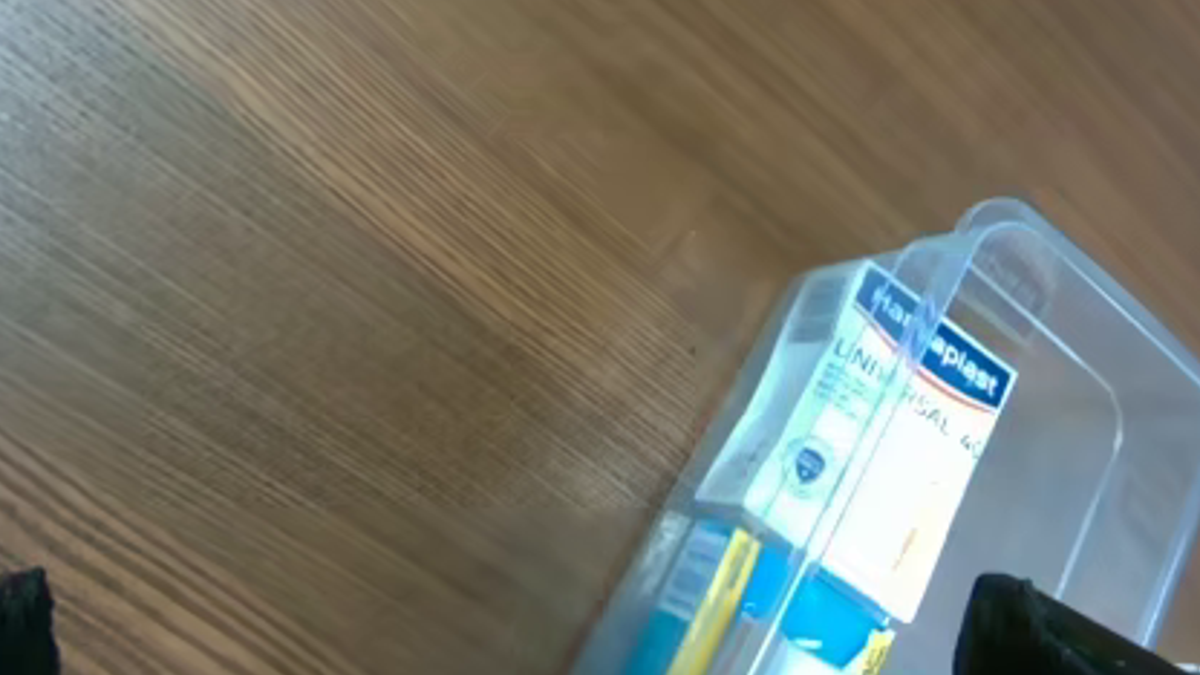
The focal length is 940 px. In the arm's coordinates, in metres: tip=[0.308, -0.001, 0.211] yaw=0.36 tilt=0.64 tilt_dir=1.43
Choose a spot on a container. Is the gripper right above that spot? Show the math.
Container: pixel (1097, 457)
Where the gripper would land: (278, 457)
Gap right in the picture ≈ 0.291 m
Gap up in the picture ≈ -0.002 m
Picture right, in the arm's axes = (cos(yaw), sin(yaw)) = (cos(0.36), sin(0.36)) = (0.936, 0.352)
Picture up, in the arm's axes = (-sin(yaw), cos(yaw)) = (-0.352, 0.936)
Move = gap right × picture right + gap up × picture up = 0.291 × (0.936, 0.352) + (-0.002) × (-0.352, 0.936) = (0.273, 0.101) m
New position = tip + move = (0.308, -0.001) + (0.273, 0.101) = (0.581, 0.100) m
Distance to move = √(0.273² + 0.101²) = 0.291 m
Lined up (within 0.02 m)? 0.291 ≥ 0.02, so no
